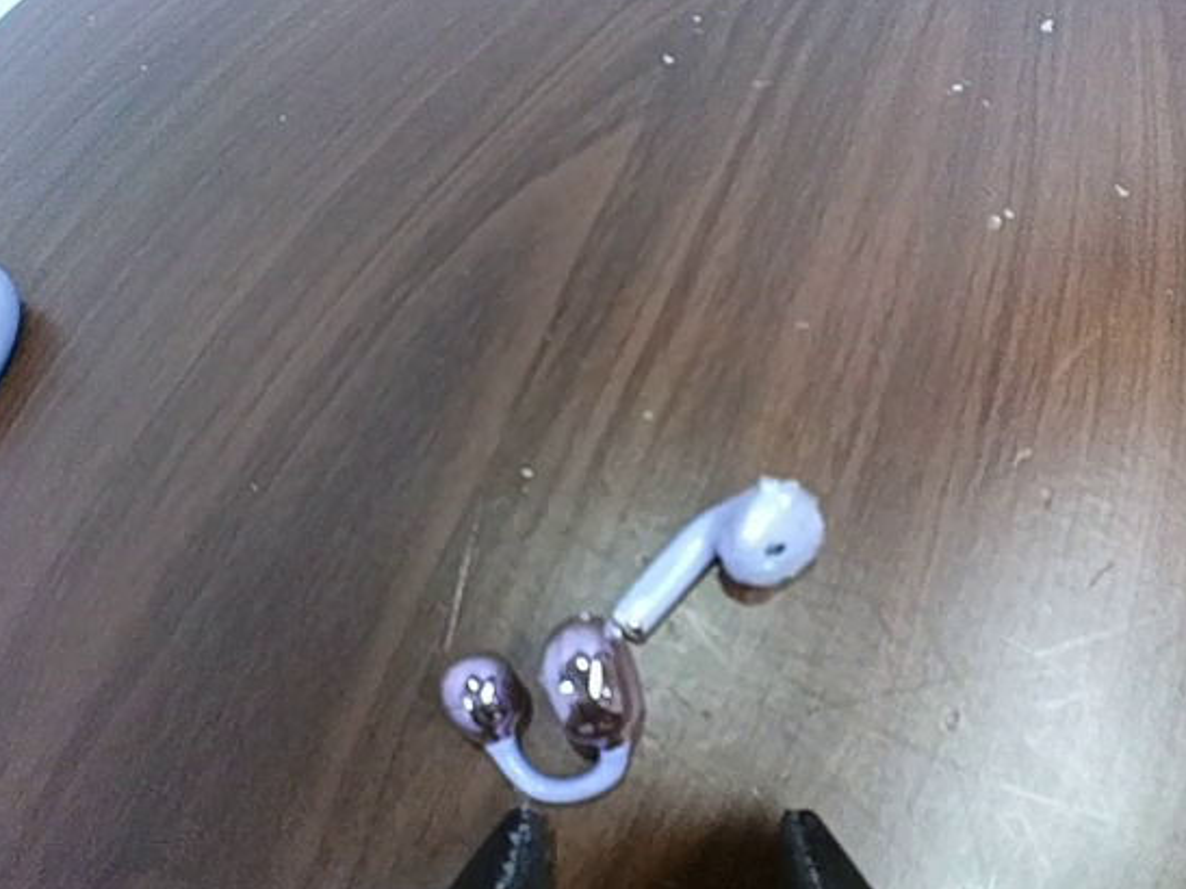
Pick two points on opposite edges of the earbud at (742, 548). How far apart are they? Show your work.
Real size ~ 3.5 cm
Edges: (614, 620), (818, 506)
Size in the image = sqrt((818 - 614)**2 + (620 - 506)**2) = 234 px
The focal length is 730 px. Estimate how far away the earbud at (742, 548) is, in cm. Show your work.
Depth = focal length * real size / size in the image = 730 * 3.5 / 234 = 10.9 cm
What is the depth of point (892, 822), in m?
0.096
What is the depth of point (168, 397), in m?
0.130
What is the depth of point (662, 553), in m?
0.111
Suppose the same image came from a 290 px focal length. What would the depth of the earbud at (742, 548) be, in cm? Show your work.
Depth = focal length * real size / size in the image = 290 * 3.5 / 234 = 4.3 cm
